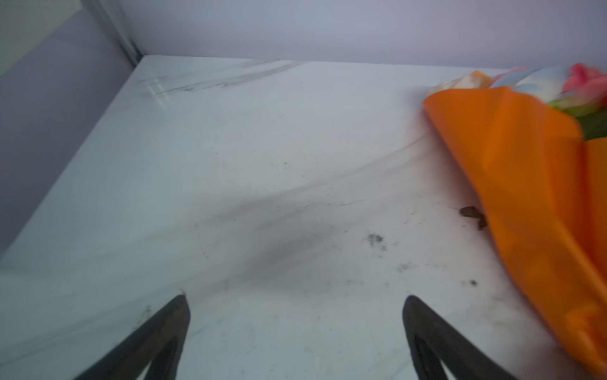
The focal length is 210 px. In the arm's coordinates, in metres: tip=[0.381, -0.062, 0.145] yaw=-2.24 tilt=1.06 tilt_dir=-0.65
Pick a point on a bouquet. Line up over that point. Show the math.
Bouquet: at (532, 184)
Spot straight below the gripper: (300, 326)
Error right in the picture ≈ 0.203 m
Error up in the picture ≈ 0.092 m
Picture right, in the arm's axes = (cos(yaw), sin(yaw)) = (cos(-2.24), sin(-2.24)) = (-0.620, -0.784)
Picture up, in the arm's axes = (-sin(yaw), cos(yaw)) = (0.784, -0.620)
Move = error right · picture right + error up · picture up = 0.203 · (-0.620, -0.784) + 0.092 · (0.784, -0.620) = (-0.054, -0.216) m
New position = tip + move = (0.381, -0.062) + (-0.054, -0.216) = (0.327, -0.278) m
Length of the move = √((-0.054)² + (-0.216)²) = 0.223 m
Already lined up (within 0.02 m)? 0.223 ≥ 0.02, so no
